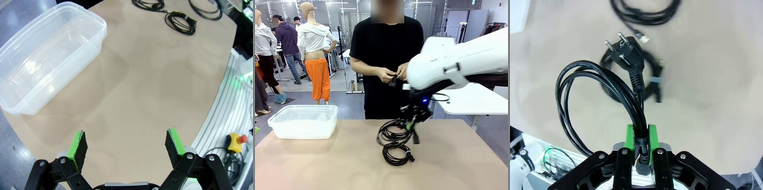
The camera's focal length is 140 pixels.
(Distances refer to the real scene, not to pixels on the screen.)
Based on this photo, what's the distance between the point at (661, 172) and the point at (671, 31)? 281 mm
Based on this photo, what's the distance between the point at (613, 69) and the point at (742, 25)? 338 mm
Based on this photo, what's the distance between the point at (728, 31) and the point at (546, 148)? 898 mm
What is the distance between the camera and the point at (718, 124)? 322 mm
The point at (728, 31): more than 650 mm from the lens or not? No
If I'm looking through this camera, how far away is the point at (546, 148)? 630 mm
